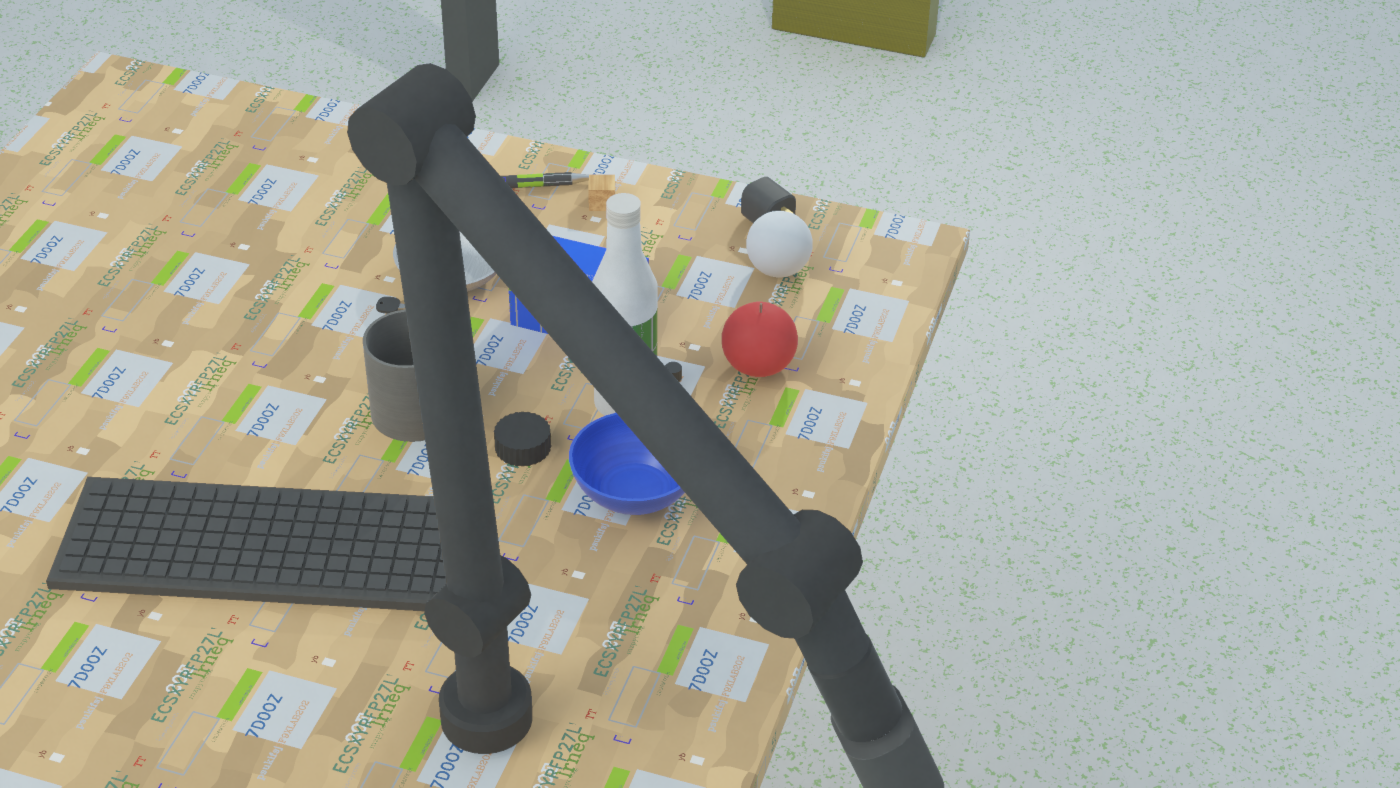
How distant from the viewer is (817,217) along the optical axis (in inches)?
91.61

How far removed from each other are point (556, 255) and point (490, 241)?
4.3 cm

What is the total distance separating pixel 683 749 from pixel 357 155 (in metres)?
0.602

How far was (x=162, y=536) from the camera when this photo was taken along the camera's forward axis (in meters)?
1.940

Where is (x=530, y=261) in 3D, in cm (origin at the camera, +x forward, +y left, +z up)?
(140.8, 10.7, 8.4)

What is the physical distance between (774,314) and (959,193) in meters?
1.395

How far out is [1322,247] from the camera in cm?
334.8

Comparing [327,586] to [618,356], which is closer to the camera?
[618,356]

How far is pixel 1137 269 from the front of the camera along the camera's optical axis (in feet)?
10.832

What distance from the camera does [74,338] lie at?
216.4 cm

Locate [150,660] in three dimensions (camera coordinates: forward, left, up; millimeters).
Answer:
(1856, 458, -222)

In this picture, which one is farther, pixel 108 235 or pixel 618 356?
pixel 108 235

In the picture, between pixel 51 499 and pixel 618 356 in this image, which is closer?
pixel 618 356

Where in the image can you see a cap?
(522, 438)

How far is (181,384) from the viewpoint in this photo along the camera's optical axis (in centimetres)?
211.6

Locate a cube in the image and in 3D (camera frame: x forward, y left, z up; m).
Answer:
[600, 190], at (2.312, 0.103, 0.211)

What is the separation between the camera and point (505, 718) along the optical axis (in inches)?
69.64

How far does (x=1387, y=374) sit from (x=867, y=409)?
1309 millimetres

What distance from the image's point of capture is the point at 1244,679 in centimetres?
270.2
